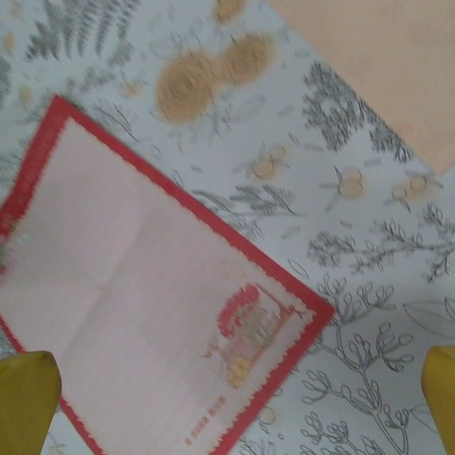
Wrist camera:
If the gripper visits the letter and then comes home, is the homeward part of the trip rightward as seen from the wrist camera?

Yes

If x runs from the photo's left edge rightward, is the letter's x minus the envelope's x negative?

Yes

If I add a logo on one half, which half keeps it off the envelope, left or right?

Left

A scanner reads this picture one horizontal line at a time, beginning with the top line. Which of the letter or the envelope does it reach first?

The envelope

